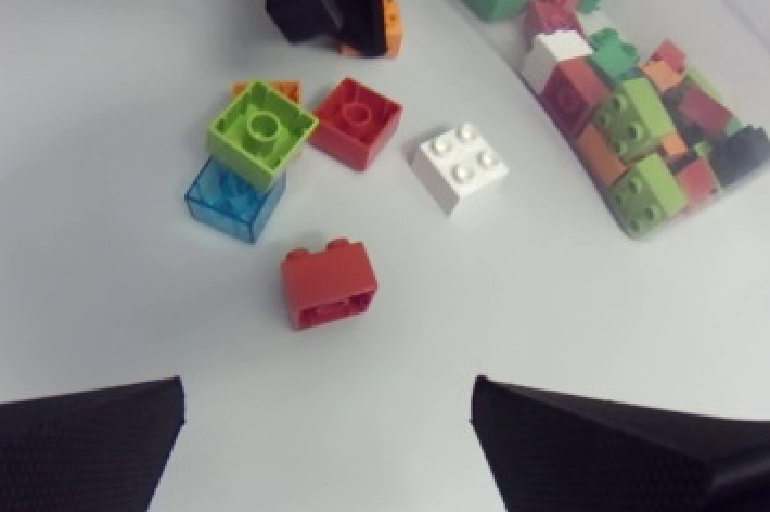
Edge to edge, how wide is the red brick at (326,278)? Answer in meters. 0.033 meters
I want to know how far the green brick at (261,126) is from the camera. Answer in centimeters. 19.1 centimeters
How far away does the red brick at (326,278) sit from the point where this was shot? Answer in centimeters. 17.7 centimeters
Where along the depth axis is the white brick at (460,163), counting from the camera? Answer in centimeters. 21.4 centimeters
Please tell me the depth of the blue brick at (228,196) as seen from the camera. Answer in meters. 0.198 meters
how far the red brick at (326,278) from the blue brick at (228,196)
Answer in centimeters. 5.6 centimeters
